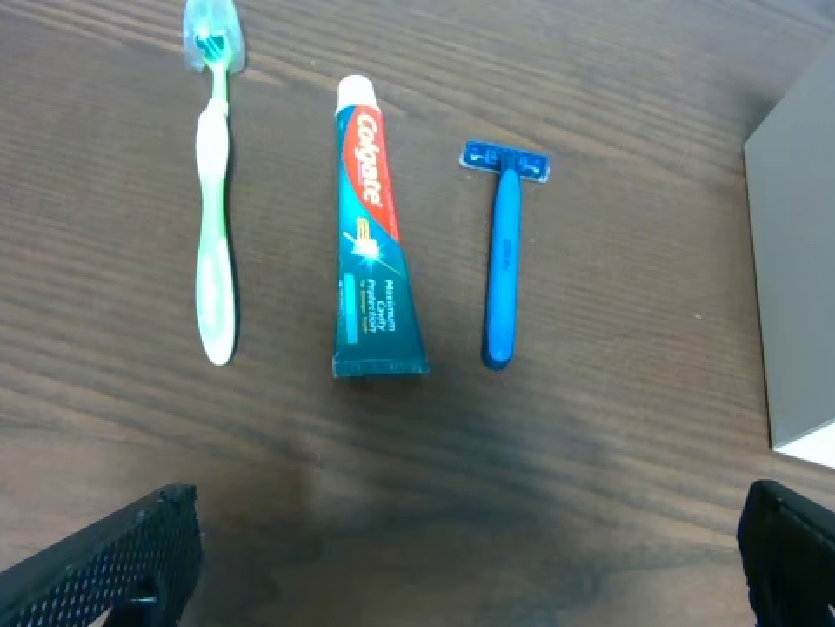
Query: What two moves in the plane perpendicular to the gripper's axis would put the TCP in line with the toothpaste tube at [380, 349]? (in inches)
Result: left: 1.1 in, down: 1.1 in
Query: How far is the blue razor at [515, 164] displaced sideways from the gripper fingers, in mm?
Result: right: 27 mm
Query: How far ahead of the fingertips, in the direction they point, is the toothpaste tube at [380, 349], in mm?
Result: approximately 107 mm
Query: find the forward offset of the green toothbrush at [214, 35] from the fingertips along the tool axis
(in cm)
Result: approximately 21.7 cm
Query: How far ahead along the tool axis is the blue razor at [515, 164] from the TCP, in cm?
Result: approximately 20.0 cm
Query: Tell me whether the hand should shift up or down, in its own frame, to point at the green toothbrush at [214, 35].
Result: up
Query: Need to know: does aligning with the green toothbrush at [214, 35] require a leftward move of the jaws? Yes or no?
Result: yes
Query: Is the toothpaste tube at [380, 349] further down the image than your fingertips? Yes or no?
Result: no
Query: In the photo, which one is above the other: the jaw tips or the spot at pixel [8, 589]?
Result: the jaw tips
